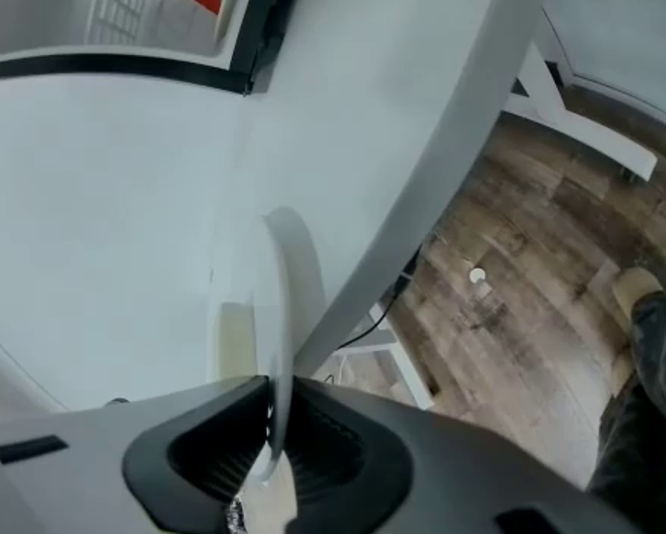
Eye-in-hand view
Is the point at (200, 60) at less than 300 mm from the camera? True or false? True
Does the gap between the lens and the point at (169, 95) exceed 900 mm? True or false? False
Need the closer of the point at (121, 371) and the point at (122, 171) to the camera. Going with the point at (122, 171).
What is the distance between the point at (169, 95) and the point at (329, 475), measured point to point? About 658 mm apart.
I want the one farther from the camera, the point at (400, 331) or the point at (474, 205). The point at (400, 331) is the more distant one.
